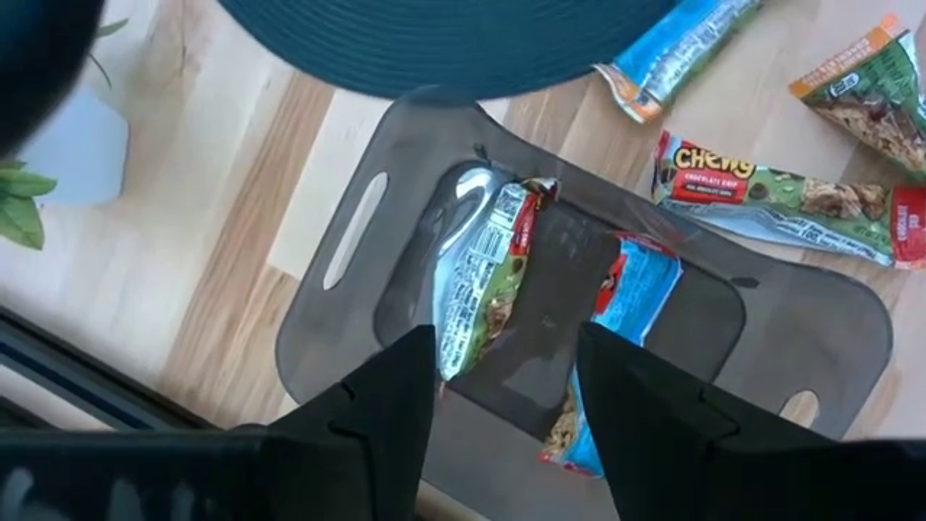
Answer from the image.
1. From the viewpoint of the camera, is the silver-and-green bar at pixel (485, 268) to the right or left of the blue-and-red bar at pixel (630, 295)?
left
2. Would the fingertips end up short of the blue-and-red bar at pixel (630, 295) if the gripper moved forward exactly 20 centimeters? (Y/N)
N
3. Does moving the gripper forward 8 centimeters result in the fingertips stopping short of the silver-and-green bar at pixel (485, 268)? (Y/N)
Y
